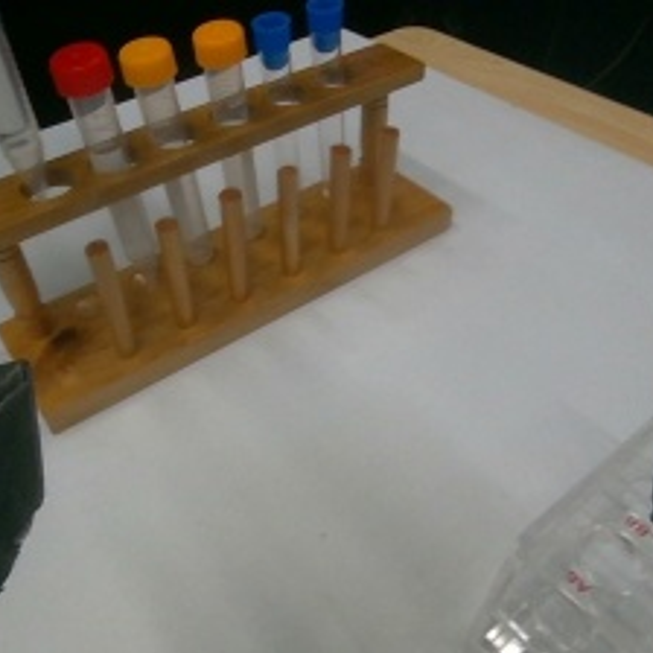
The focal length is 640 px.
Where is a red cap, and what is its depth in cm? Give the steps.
Position in the image: (83, 74)
Edge pixels: (53, 79), (108, 60)
Size in pixels = √((108 - 53)² + (79 - 60)²) = 58 px
Actual size ≈ 2.1 cm
Distance = focal length × actual size / size in pixels = 640 × 2.1 / 58 = 23.2 cm
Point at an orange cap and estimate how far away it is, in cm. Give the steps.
Position in the image: (147, 56)
Edge pixels: (120, 61), (173, 61)
Size in pixels = 173 - 120 = 53 px
Actual size ≈ 2.0 cm
Distance = focal length × actual size / size in pixels = 640 × 2.0 / 53 = 24.2 cm
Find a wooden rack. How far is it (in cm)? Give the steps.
Position in the image: (103, 339)
Edge pixels: (14, 309), (387, 115)
Size in pixels = √((387 - 14)² + (309 - 115)²) = 420 px
Actual size ≈ 21.3 cm
Distance = focal length × actual size / size in pixels = 640 × 21.3 / 420 = 32.5 cm
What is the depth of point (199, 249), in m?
0.322
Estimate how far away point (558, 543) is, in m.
0.159
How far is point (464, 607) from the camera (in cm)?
21.8
